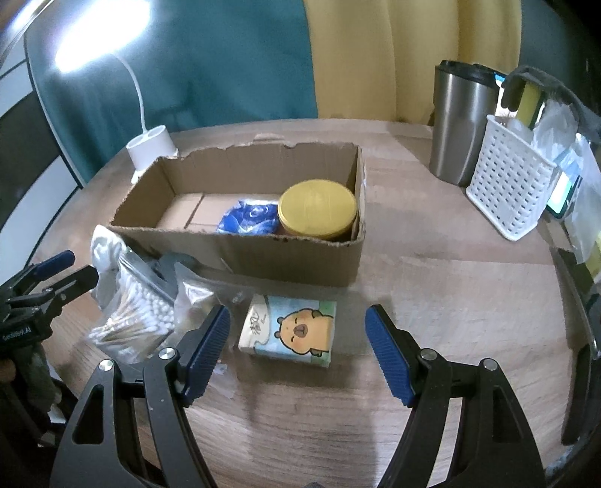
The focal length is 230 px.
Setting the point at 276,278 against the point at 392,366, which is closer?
the point at 392,366

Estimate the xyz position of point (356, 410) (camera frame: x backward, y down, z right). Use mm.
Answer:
(-126, 115, 40)

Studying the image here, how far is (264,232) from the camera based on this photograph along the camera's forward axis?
8.35 inches

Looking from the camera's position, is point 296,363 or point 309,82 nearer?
point 296,363

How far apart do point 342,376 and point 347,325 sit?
0.041 metres

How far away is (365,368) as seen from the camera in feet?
0.478

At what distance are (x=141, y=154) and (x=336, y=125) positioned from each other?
15.12 inches

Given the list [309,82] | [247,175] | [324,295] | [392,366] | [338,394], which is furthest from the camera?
[309,82]

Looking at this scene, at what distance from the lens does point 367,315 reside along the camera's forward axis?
0.110m

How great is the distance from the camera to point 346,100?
1.270 ft

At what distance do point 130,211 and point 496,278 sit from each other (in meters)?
0.409

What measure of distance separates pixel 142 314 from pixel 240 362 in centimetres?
8.7

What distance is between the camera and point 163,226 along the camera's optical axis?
262mm

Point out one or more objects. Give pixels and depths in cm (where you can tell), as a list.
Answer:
- open cardboard box [293,259]: 16.5 cm
- yellow-lidded jar [317,208]: 15.8 cm
- steel tumbler [462,124]: 19.2 cm
- clear snack bag [199,293]
- cartoon bear [289,330]: 14.9 cm
- blue packet [248,222]: 22.5 cm

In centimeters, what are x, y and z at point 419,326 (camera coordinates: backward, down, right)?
(-15.8, 6.5, 9.6)

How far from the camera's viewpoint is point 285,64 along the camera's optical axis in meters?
0.341

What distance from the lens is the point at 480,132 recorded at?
183 millimetres

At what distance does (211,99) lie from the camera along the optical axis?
0.418 metres
